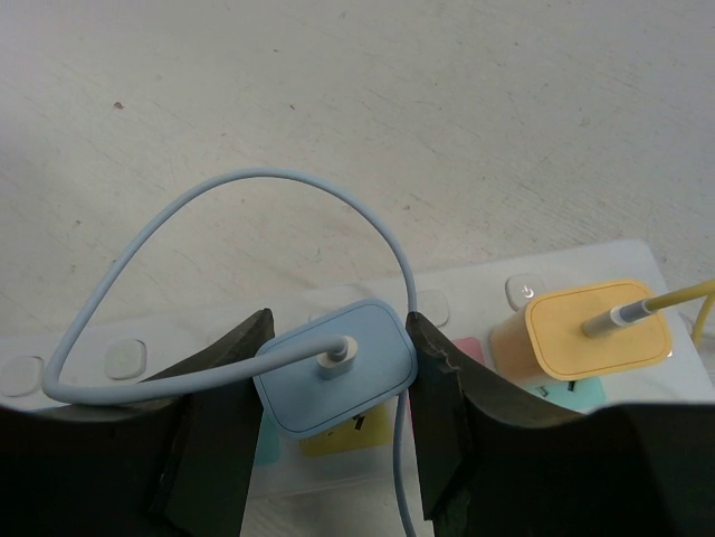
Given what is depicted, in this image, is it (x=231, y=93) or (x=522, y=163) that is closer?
(x=522, y=163)

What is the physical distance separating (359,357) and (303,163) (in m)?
0.157

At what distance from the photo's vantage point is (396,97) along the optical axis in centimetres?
26.1

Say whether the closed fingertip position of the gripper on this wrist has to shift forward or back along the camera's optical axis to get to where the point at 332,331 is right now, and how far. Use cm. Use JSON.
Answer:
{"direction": "back", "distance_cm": 3.0}

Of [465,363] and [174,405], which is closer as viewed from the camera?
[174,405]

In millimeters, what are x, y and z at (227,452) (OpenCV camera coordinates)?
(-29, 39, 96)

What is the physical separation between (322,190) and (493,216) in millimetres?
92

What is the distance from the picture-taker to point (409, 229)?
22.9 centimetres

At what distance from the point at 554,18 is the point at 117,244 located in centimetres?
30.1

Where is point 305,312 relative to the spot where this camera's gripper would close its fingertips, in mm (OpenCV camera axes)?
(-17, 0, 49)

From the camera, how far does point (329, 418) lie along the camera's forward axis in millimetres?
111

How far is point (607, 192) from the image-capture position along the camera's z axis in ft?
0.769

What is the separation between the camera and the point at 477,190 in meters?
0.236

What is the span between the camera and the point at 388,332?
12.0 centimetres

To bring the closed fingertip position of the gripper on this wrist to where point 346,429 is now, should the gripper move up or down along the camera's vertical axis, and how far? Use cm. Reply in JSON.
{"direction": "down", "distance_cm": 4.0}

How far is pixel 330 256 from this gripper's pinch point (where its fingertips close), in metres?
0.079

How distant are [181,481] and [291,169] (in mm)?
196

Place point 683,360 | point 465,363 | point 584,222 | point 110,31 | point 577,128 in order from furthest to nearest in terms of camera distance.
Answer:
point 110,31
point 577,128
point 584,222
point 683,360
point 465,363

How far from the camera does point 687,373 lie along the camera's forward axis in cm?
18.9

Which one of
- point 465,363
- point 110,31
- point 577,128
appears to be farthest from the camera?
point 110,31

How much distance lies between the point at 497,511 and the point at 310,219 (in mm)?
188

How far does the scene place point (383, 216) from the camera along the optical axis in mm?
232

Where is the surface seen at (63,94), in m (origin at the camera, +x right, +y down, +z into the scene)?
(-0.183, -0.112, 0.268)

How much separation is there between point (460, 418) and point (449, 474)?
13 mm

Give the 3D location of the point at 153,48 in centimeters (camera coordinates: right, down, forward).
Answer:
(-13.3, -14.7, 28.1)

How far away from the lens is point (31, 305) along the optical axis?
0.714ft

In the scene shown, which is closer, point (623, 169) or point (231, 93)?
point (623, 169)
